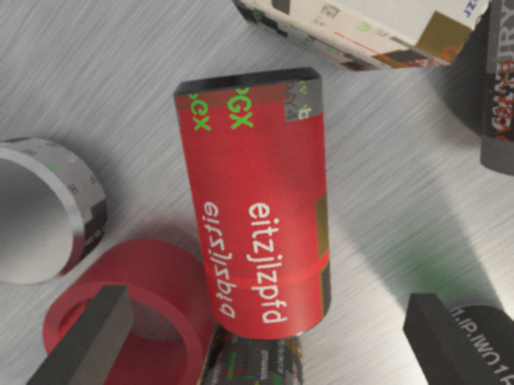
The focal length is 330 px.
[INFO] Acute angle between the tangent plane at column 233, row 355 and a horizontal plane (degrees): 90
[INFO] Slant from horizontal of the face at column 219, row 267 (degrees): 36
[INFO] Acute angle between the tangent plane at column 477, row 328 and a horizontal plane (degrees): 90
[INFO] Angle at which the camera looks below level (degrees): 70
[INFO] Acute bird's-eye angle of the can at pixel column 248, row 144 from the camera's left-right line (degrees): 84
